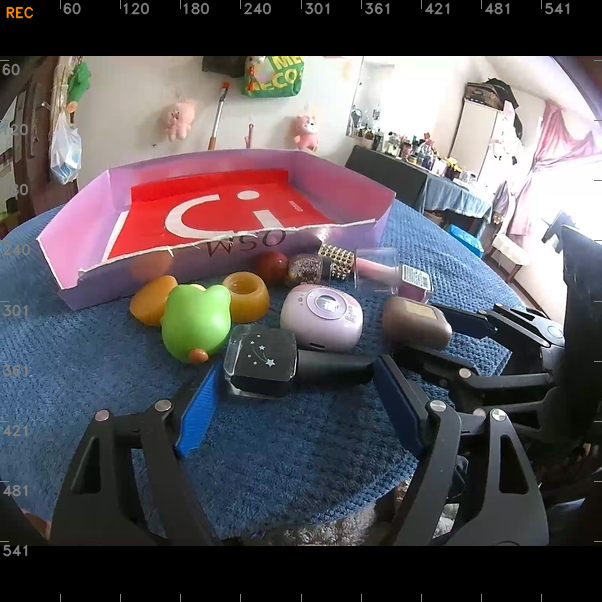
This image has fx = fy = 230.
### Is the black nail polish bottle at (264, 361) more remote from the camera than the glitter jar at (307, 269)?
nope

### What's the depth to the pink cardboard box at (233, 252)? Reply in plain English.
The pink cardboard box at (233, 252) sits about 15.9 centimetres away.

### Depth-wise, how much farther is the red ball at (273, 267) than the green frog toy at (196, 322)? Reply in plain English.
Something like 6.4 centimetres.

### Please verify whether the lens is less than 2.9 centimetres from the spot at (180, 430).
nope

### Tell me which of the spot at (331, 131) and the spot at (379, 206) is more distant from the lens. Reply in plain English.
My answer is the spot at (331, 131).

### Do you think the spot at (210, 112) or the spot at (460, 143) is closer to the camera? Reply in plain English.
That's the spot at (210, 112).

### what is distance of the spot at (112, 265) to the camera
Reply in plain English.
It's 11.1 centimetres away.

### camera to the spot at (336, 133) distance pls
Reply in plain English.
Looks like 129.4 centimetres.

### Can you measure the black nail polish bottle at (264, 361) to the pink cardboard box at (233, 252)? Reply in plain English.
Somewhere around 8.7 centimetres.

